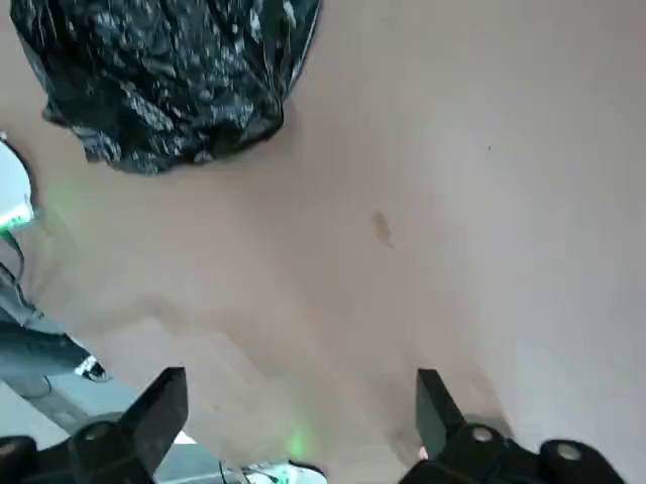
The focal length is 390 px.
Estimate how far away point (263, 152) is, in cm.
56.2
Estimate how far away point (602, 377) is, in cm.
78.5
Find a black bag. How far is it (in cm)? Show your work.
Position in the image: (163, 85)
Edges: (43, 87), (292, 87)
Size in pixels = 292 - 43 = 249 px
Real size ≈ 29.2 cm
Distance from the camera = focal length · real size / size in pixels = 390 · 29.2 / 249 = 45.7 cm
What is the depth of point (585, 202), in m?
0.570
